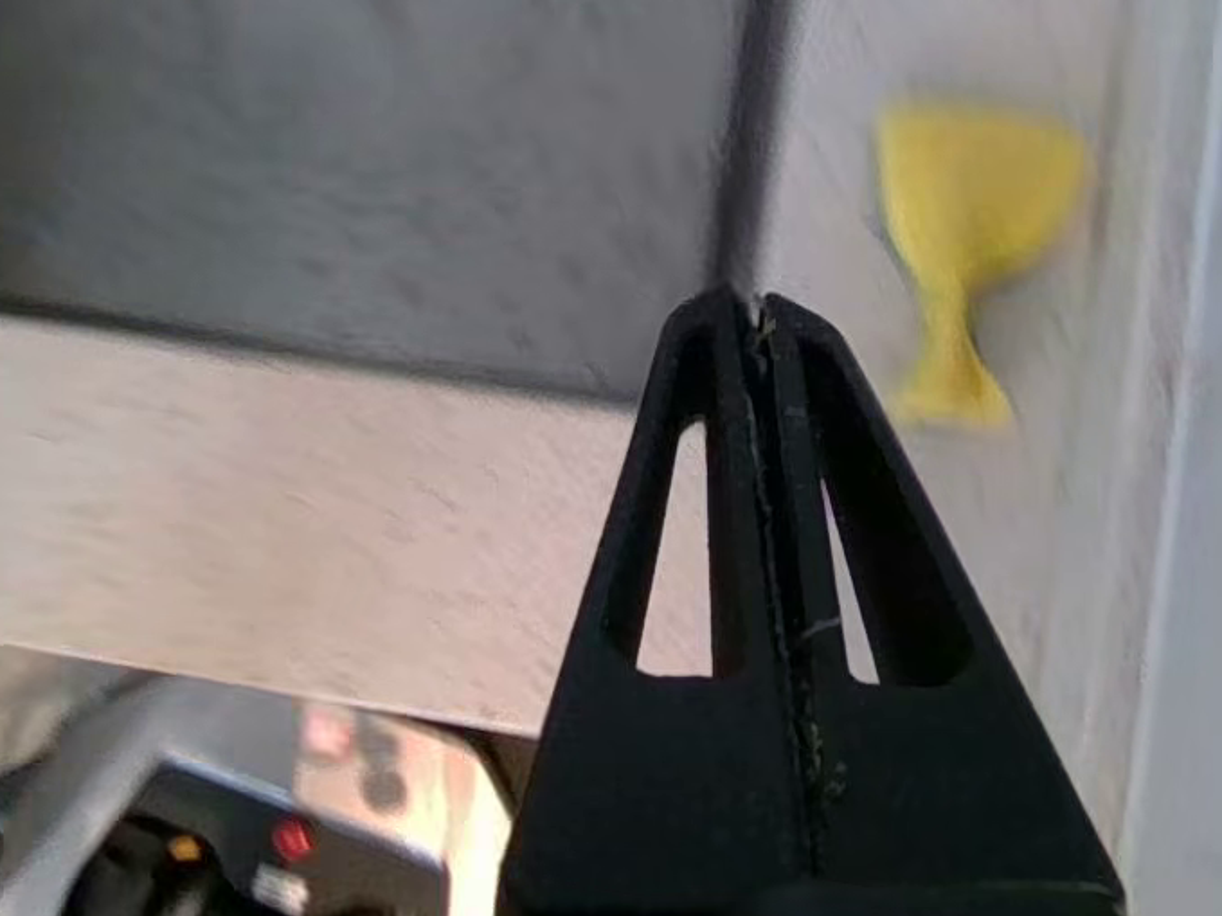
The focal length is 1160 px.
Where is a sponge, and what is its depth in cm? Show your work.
Pixel: (970, 213)
Edges: (981, 101), (981, 429)
Size in the image = 429 − 101 = 328 px
True size ≈ 10.4 cm
Depth = focal length × true size ÷ size in the image = 1160 × 10.4 ÷ 328 = 36.8 cm
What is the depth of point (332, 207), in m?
0.610
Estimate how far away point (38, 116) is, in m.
0.616
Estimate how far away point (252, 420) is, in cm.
37.4
